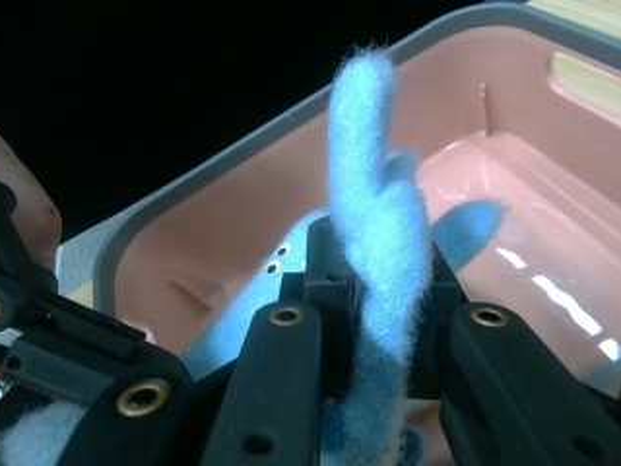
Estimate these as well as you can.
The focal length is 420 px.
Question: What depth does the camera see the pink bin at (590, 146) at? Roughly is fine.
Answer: Around 22cm.

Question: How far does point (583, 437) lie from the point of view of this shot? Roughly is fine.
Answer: Around 4cm.

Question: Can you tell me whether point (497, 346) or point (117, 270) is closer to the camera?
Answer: Point (497, 346).

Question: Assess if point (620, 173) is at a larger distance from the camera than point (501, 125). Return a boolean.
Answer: False

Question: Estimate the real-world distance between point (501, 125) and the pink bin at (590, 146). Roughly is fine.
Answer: Around 7cm.

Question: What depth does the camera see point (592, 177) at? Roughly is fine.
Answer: Around 23cm.

